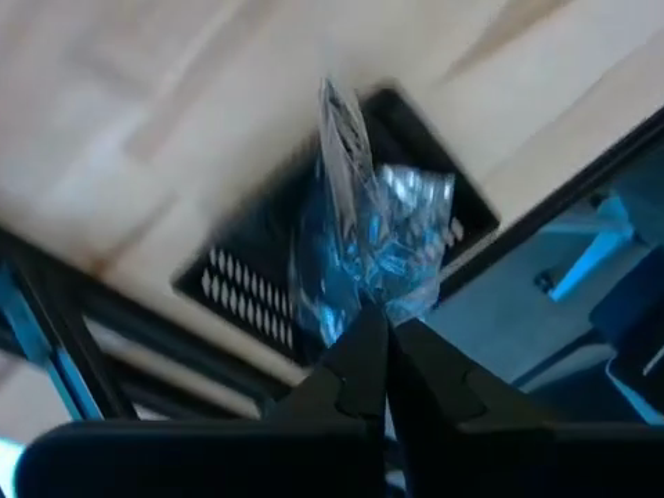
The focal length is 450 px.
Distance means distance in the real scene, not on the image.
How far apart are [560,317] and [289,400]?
58.47 inches

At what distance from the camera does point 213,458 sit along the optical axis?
35 mm

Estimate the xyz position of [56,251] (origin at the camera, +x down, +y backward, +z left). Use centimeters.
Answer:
(0.1, -27.2, 16.7)

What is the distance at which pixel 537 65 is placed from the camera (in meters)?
0.262

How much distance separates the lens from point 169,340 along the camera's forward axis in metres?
0.306

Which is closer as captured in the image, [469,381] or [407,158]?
[469,381]

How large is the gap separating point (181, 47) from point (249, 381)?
225 mm

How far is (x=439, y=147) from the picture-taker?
23.3 cm

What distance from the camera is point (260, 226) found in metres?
0.287

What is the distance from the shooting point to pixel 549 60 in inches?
10.31

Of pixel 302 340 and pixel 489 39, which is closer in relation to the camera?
pixel 489 39

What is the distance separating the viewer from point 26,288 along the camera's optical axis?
0.250 metres

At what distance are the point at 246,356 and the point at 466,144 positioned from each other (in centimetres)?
21.7

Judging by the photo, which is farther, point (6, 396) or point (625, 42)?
point (6, 396)

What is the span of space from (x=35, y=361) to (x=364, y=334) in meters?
0.232

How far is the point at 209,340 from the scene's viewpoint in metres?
0.327

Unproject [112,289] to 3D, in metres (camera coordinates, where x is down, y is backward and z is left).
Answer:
(0.027, -0.294, 0.143)

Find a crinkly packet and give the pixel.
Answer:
(370, 242)
